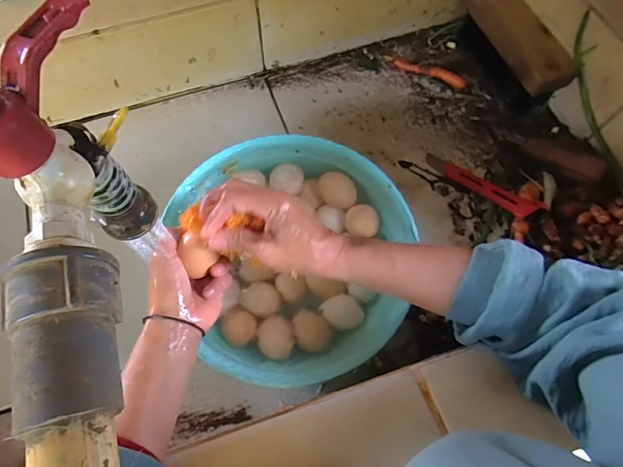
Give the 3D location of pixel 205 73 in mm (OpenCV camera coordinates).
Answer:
(-167, -251, 599)

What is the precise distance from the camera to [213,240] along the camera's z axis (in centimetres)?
32.7

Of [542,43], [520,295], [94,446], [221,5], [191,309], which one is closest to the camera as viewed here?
[94,446]

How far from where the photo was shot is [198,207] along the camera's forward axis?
1.113ft

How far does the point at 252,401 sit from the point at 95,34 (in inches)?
19.84

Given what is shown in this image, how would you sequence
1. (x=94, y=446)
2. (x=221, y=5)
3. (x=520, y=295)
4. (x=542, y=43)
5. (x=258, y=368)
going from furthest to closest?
(x=542, y=43) > (x=221, y=5) > (x=258, y=368) > (x=520, y=295) > (x=94, y=446)

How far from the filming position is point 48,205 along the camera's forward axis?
153 mm

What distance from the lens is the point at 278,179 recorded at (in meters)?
0.471

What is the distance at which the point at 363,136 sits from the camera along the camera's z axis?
0.597 m

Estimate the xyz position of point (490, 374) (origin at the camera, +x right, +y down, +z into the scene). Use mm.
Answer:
(147, 117, 329)

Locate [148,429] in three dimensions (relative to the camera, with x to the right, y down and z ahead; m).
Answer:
(-0.118, 0.141, 0.271)

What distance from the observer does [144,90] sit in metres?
0.588

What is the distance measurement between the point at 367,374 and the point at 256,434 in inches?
7.49

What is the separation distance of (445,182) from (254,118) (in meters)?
0.304

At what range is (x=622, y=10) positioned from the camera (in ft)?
1.623

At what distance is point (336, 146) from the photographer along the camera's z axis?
1.513ft

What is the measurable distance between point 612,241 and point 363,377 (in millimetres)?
338

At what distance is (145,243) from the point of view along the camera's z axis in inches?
12.56

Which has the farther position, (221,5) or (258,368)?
(221,5)

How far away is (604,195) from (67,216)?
0.614 metres

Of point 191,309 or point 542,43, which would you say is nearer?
point 191,309

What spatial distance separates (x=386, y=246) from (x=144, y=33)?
43.9 centimetres
